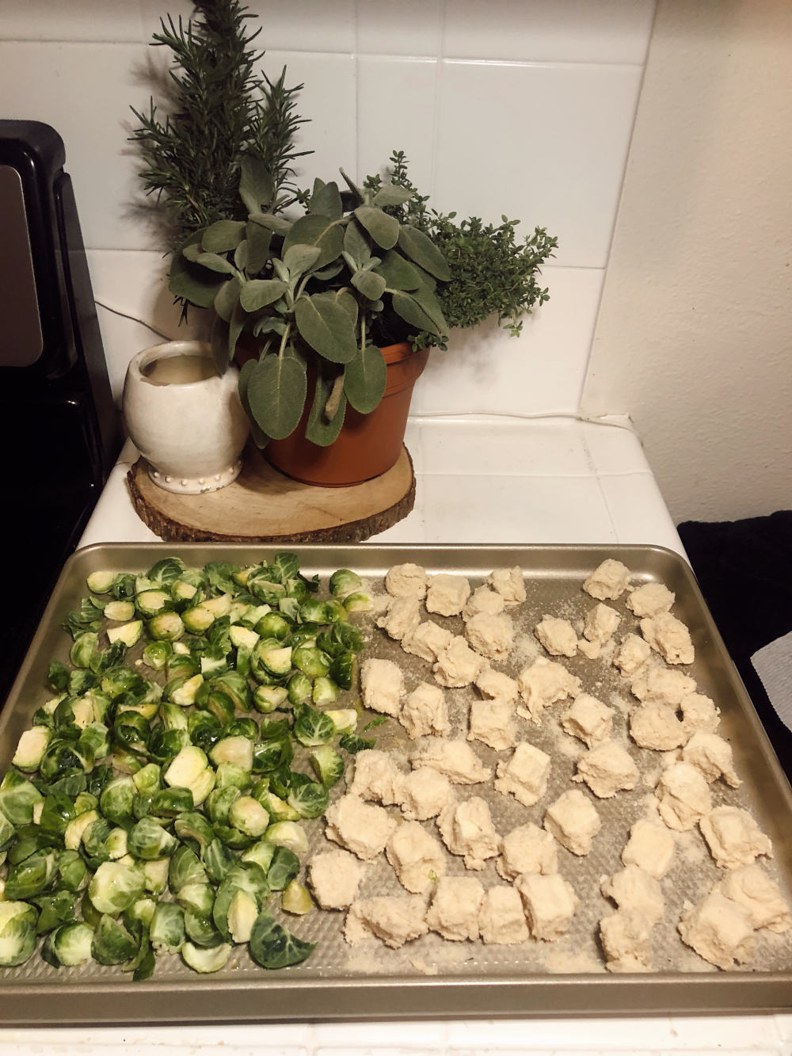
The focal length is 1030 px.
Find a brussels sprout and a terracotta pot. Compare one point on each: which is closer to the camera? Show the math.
Brussels sprout: pixel (276, 944), depth ≈ 59.1 cm
Terracotta pot: pixel (357, 433), depth ≈ 80.7 cm
Depths: 59.1 < 80.7
Answer: brussels sprout
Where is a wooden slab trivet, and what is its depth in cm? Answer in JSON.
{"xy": [275, 506], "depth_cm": 82.5}
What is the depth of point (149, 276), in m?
0.861
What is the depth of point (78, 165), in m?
0.809
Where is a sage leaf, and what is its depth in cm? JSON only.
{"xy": [277, 394], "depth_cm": 71.6}
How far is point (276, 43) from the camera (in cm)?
76.2
